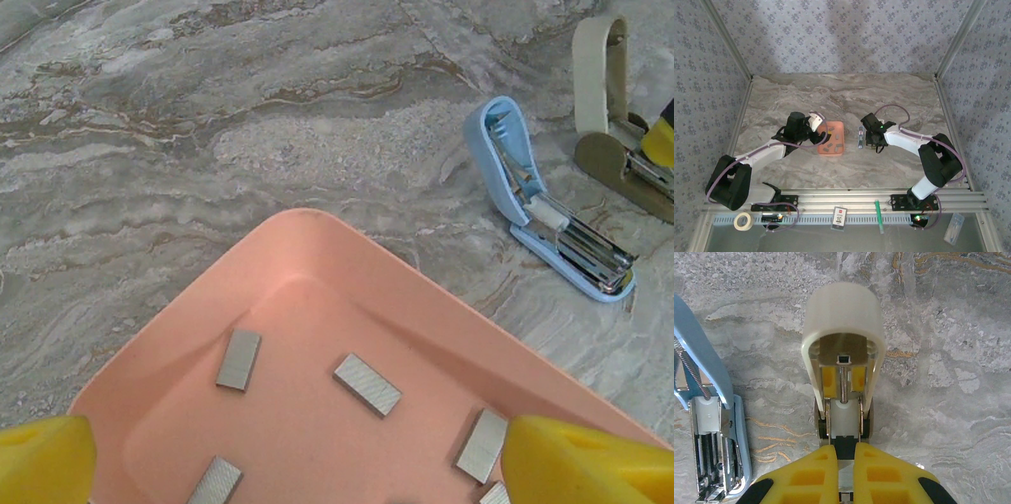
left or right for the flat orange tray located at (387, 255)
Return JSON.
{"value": "right"}
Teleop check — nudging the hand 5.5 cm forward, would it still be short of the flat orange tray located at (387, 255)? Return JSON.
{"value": true}
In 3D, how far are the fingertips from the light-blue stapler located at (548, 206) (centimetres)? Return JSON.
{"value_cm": 19.9}
